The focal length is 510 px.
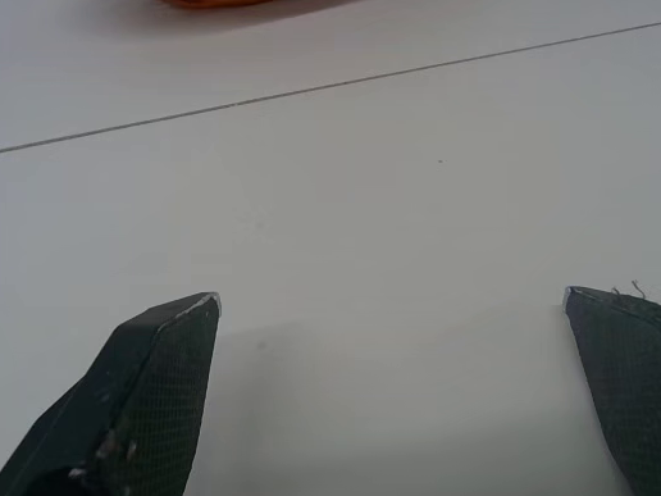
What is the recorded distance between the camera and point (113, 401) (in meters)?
0.06

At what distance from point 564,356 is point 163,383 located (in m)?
0.08

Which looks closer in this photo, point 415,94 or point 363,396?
point 363,396

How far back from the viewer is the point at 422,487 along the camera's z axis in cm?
8.8

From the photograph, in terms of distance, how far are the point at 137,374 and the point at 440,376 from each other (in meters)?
0.06

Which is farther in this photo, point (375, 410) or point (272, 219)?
point (272, 219)

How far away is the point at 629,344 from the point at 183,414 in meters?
0.07

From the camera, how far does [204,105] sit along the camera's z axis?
20.6cm

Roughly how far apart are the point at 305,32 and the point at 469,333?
0.19 m

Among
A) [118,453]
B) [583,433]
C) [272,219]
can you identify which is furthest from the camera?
[272,219]

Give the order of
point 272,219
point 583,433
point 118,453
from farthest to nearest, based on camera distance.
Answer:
point 272,219 > point 583,433 > point 118,453

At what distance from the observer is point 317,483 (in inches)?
3.59

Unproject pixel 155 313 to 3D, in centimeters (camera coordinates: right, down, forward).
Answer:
(-2.9, 1.1, 8.4)

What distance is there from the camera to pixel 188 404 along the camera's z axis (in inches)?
3.25

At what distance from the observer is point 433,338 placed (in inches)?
4.26

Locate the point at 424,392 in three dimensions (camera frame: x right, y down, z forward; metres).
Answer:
(0.019, 0.029, 0.100)

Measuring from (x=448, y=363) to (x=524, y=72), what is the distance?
12.5cm

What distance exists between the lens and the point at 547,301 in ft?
0.36

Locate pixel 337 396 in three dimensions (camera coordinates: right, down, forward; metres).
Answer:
(0.002, 0.030, 0.103)

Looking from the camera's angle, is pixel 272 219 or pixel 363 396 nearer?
pixel 363 396

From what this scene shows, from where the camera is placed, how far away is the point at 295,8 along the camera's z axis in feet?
0.88

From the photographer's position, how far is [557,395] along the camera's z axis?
9.5 cm

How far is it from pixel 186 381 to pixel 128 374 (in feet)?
0.05
